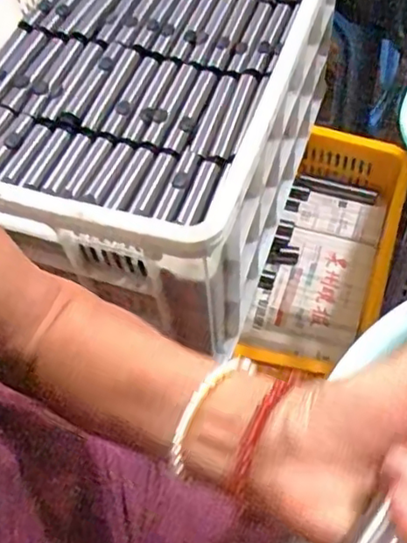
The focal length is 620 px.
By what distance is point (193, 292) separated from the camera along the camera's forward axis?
631mm

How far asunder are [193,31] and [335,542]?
2.361 ft

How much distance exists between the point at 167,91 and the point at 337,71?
1.895 ft

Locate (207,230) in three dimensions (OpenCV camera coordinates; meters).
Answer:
(0.004, -0.035, 0.540)

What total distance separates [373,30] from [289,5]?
287 millimetres

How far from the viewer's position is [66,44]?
807 mm

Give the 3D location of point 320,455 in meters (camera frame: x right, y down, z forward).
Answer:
(0.042, 0.066, 0.220)

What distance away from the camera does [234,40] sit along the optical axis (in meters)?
0.80

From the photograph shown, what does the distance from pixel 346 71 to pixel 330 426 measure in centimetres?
111.1

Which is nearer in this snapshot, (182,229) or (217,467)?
(217,467)

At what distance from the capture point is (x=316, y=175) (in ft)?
3.47

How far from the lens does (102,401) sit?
316mm

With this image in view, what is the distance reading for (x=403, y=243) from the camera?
114.9cm

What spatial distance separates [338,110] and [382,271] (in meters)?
0.50

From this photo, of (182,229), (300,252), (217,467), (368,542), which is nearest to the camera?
(368,542)

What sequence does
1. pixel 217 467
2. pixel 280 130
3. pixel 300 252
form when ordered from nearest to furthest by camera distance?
pixel 217 467 → pixel 280 130 → pixel 300 252

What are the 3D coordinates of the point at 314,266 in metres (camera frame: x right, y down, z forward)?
(0.182, -0.008, 1.005)

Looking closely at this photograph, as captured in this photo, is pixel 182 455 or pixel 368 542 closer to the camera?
pixel 368 542

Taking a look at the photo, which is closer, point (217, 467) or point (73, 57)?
point (217, 467)

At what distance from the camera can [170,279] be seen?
2.079 feet

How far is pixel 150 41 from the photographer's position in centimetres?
81.6

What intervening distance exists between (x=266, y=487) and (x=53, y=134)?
597mm

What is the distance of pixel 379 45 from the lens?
107.0 centimetres
